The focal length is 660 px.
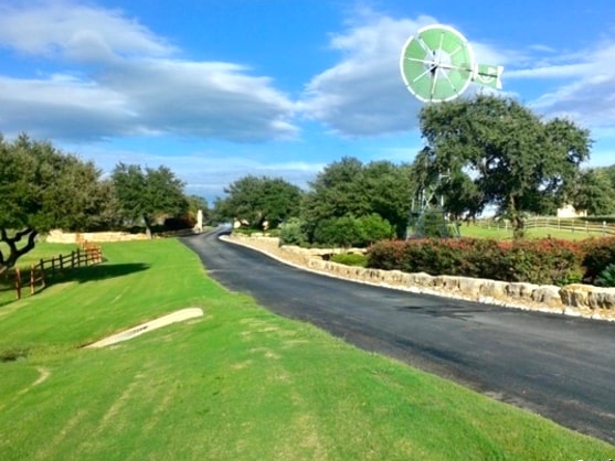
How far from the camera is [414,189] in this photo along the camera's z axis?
40909 mm

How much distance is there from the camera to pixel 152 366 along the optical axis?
10654 mm

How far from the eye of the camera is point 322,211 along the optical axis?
50196mm

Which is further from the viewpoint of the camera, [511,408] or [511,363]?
[511,363]

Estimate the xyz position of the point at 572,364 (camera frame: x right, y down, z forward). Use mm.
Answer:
(3632, 1838, 9084)

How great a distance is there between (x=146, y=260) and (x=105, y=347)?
35.4 m

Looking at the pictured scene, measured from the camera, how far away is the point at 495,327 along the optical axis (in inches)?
507

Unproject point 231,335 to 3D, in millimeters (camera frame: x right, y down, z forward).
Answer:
(-1379, 1908, 12005)

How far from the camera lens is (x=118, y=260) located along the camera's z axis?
51.8m

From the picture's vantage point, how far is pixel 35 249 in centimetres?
6318

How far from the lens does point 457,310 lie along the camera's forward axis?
15.9 metres

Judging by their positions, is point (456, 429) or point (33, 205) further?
point (33, 205)

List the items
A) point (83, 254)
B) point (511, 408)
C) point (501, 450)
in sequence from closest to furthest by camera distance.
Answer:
point (501, 450)
point (511, 408)
point (83, 254)

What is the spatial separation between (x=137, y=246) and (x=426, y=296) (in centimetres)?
5417

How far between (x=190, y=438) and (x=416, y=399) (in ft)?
7.33

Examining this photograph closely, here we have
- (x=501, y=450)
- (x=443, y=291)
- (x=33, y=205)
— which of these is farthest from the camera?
(x=33, y=205)

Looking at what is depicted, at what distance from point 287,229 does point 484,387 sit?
49591 mm

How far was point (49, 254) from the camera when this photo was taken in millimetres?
58362

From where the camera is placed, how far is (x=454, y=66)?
114 ft

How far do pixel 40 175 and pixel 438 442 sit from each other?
3295 cm

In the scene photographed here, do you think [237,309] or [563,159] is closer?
[237,309]

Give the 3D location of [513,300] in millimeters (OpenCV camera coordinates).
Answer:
(5226, 1773, 16744)

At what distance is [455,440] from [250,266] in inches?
1313
